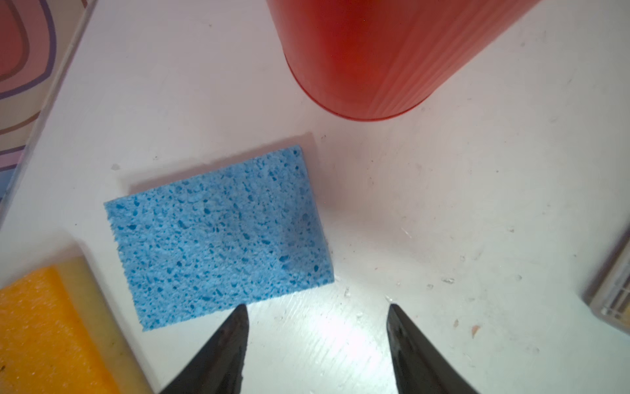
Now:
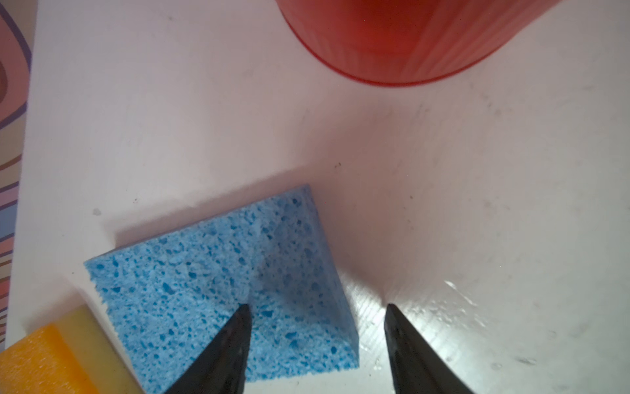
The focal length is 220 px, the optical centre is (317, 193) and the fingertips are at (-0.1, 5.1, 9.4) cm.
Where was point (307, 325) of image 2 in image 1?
[297, 248]
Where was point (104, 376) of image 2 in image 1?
[95, 321]
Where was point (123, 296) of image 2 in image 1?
[137, 233]
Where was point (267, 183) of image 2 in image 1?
[270, 145]
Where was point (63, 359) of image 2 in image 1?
[61, 299]
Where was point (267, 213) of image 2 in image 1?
[274, 161]
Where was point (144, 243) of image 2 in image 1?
[168, 184]
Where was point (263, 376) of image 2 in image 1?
[258, 297]
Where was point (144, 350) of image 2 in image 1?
[149, 284]
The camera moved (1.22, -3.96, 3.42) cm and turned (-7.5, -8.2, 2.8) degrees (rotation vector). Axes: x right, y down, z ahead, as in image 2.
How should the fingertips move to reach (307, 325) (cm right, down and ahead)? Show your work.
Match in image 1: (297, 248)
Lens distortion: small
With the camera's turn undone = (297, 248) rotated by (7.5, 8.2, -2.8) degrees = (331, 218)
Shift in y = 218 - 325 = -107 px
Pixels from centre = 218 - 193 = 25 px
Depth = (focal length · move down - pixels from centre · move ahead) / shift = (220 · (-3.96) - 25 · 3.42) / (-107) = (-871.2 - 85.5) / (-107) = -956.7 / (-107) = 8.9 cm
Right of the camera ≈ -0.4 cm
Down from the camera ≈ 5.0 cm
From the fingertips = (right, down, depth) - fingertips = (-0.4, 5.0, 8.9) - (-0.1, 5.1, 9.4) = (-0.3, -0.1, -0.5) cm
Between the fingers? yes
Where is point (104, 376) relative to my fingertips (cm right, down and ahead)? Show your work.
Match in image 1: (95, 321)
Lens distortion: small
With the camera's turn undone = (95, 321) rotated by (7.5, 8.2, -2.8) degrees = (166, 281)
Shift in y = 281 - 376 = -95 px
Pixels from centre = 281 - 193 = 88 px
Depth = (focal length · move down - pixels from centre · move ahead) / shift = (220 · (-3.96) - 88 · 3.42) / (-95) = (-871.2 - 300.96) / (-95) = -1172.16 / (-95) = 12.3 cm
Right of the camera ≈ -11.9 cm
Down from the camera ≈ 9.5 cm
From the fingertips = (right, down, depth) - fingertips = (-11.9, 9.5, 12.3) - (-0.1, 5.1, 9.4) = (-11.8, 4.4, 2.9) cm
Between the fingers? no
